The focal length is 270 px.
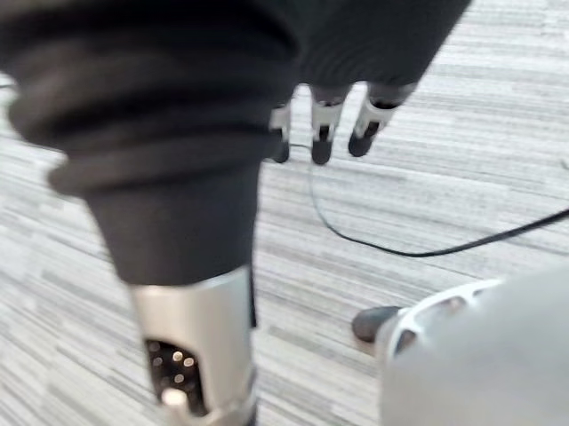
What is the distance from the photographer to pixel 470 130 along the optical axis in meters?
0.574

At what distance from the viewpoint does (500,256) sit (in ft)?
1.696

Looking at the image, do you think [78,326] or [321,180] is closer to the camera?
[321,180]

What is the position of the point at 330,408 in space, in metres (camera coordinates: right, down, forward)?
(0.114, 0.399, 0.573)

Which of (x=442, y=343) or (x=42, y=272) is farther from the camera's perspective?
(x=42, y=272)

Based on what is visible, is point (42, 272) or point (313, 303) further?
point (42, 272)

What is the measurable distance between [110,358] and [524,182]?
111.3 centimetres

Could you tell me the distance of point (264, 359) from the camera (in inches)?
25.31

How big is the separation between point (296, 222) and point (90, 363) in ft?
2.487

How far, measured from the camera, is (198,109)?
0.043 metres

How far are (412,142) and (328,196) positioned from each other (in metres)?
0.224

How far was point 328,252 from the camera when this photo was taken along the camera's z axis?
633mm

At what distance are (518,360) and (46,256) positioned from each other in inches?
49.80

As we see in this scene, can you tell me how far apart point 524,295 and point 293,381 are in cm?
59.1

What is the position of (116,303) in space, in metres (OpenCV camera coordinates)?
(-0.480, 0.241, 0.803)

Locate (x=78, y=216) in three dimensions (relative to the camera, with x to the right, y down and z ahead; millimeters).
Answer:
(-689, -23, 930)

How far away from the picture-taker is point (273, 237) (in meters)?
0.689

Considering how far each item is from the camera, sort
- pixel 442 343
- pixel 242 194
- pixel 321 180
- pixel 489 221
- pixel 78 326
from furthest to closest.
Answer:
pixel 78 326, pixel 321 180, pixel 489 221, pixel 442 343, pixel 242 194

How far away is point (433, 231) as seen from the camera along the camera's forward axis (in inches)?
22.26

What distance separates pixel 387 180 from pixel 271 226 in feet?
0.981

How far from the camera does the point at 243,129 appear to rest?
0.156 ft

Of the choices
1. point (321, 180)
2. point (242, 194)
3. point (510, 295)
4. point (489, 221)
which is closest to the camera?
point (242, 194)

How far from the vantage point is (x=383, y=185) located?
617 mm
